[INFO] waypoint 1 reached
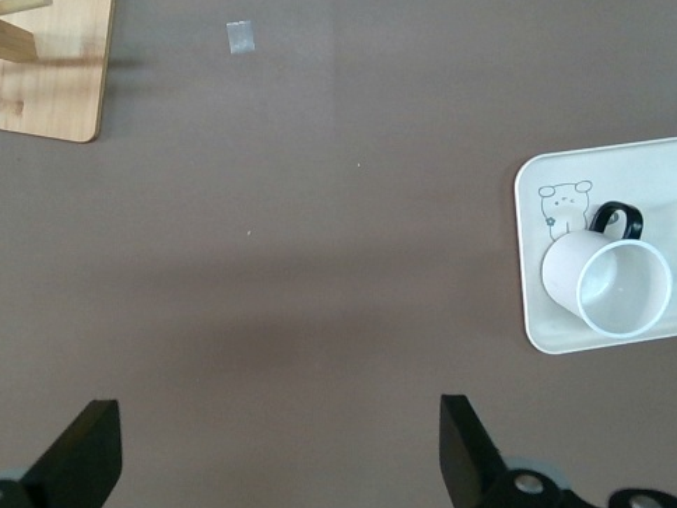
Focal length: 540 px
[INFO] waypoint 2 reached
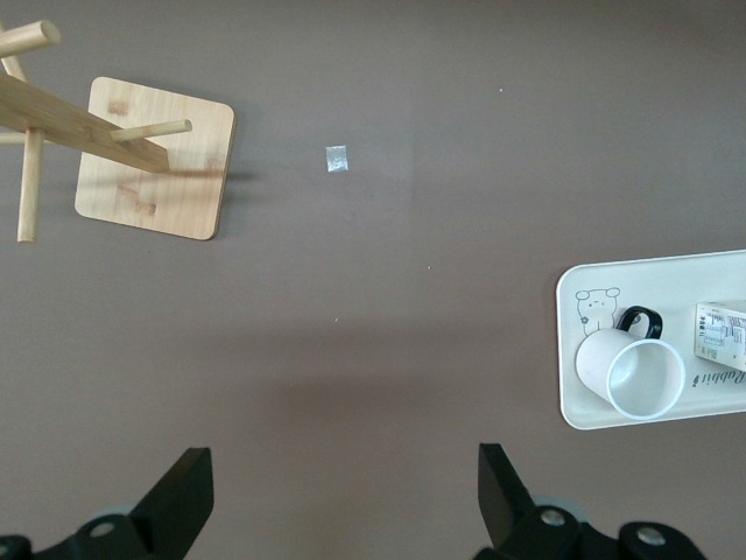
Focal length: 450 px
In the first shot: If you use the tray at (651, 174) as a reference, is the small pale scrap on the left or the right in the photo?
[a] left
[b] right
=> a
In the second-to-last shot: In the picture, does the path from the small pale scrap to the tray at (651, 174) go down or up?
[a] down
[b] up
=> a
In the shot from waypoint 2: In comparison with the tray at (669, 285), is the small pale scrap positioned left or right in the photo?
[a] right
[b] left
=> b
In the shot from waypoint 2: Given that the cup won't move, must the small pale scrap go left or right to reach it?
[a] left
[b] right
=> b
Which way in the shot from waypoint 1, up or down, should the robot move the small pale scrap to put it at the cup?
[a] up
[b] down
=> b
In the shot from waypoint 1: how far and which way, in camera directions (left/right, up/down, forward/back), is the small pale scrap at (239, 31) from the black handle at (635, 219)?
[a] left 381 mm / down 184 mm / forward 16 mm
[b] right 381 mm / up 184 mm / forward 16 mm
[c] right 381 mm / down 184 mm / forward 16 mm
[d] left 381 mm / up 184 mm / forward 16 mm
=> d
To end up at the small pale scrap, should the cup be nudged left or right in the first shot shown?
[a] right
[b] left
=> b
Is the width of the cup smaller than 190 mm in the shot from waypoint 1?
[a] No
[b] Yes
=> b
